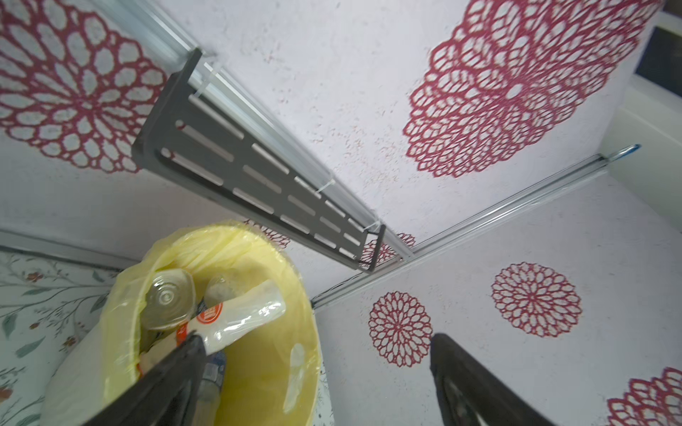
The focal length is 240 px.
Q1. Quick one: lateral offset from the jaws to the red-orange label?
A1. 0.137 meters left

Q2. Approach-axis distance from fingertips to the red-orange label, please.
A2. about 0.157 meters

